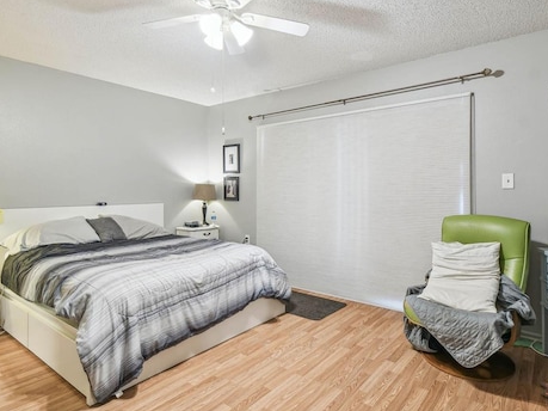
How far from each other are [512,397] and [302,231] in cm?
258

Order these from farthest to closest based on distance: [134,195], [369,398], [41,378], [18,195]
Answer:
1. [134,195]
2. [18,195]
3. [41,378]
4. [369,398]

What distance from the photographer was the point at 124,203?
14.3ft

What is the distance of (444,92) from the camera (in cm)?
296

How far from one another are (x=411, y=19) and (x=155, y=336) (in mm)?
2822

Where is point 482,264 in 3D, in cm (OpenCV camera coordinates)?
(152, 43, 235)

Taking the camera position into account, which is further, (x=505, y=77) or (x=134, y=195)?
(x=134, y=195)

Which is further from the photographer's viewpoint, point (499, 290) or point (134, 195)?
point (134, 195)

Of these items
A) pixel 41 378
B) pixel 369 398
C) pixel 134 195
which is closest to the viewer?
pixel 369 398

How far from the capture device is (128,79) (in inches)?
158

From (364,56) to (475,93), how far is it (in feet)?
3.47

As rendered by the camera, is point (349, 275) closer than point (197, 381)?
No

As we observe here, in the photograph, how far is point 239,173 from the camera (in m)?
4.83

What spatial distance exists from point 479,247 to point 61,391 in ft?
9.63

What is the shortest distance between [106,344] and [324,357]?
1422mm

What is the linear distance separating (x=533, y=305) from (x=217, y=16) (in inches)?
126

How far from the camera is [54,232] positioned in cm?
338

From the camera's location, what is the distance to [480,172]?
278 centimetres

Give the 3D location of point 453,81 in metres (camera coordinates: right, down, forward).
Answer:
(1.63, -1.13, 2.90)

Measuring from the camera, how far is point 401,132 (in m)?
3.22

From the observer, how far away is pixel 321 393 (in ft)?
6.82

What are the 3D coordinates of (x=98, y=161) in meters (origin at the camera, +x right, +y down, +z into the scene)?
(-2.01, -0.51, 4.12)

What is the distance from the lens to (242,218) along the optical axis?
15.7 feet
